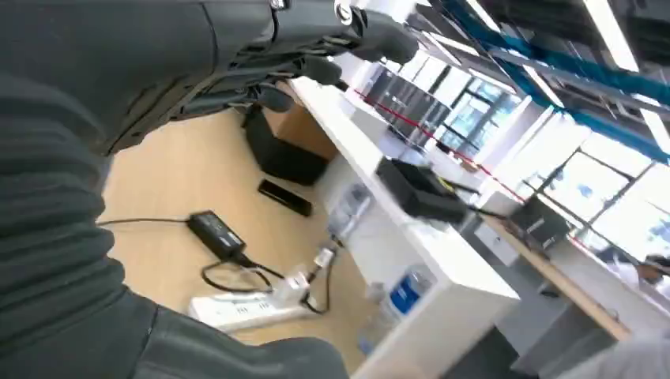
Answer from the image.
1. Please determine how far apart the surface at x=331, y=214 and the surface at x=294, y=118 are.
11.2 inches
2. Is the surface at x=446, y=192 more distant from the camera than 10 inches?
yes
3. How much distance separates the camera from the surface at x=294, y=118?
37.1 inches
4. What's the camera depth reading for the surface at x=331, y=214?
36.6 inches
